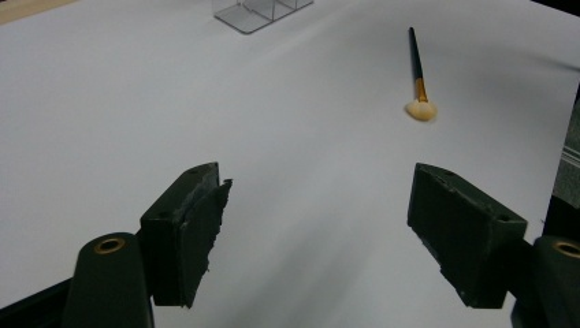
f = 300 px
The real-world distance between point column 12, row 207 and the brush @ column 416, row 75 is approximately 354 mm.
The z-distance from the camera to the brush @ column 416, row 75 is 309 mm.
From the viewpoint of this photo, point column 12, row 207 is 191 mm away.
